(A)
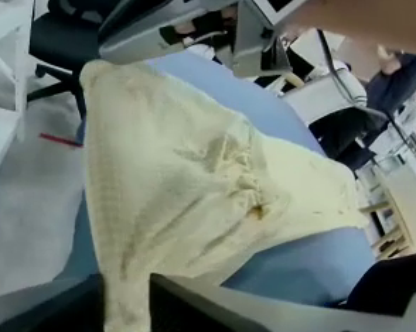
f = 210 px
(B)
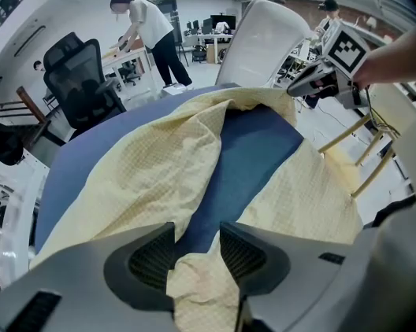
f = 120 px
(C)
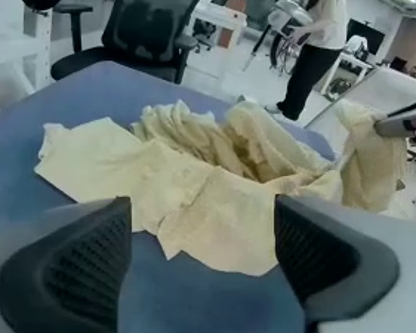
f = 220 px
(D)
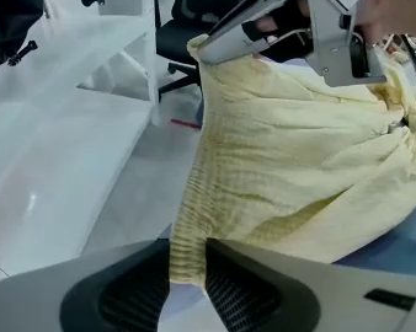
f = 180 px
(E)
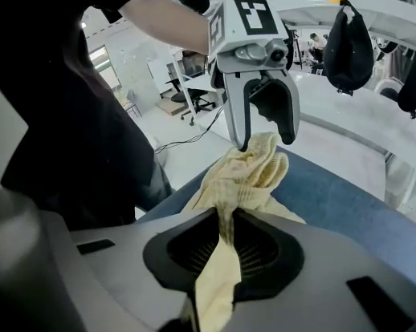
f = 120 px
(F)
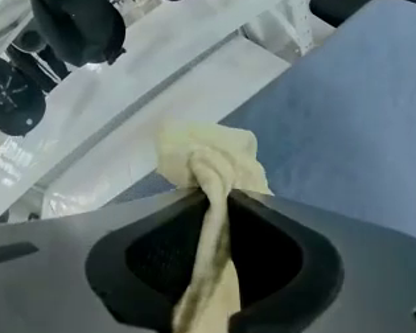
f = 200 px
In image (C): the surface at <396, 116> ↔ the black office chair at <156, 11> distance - 1185 mm
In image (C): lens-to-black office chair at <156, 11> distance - 983 mm
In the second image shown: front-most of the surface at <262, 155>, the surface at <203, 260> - the surface at <203, 260>
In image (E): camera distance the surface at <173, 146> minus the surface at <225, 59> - 1491 mm
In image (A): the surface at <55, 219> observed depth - 654 mm
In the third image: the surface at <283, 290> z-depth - 243 mm
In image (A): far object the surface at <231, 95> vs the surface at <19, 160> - the surface at <19, 160>
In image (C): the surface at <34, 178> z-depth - 238 mm
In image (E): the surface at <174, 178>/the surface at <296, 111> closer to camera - the surface at <296, 111>
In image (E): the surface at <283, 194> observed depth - 177 mm
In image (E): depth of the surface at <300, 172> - 186 mm
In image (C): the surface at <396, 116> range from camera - 287 mm
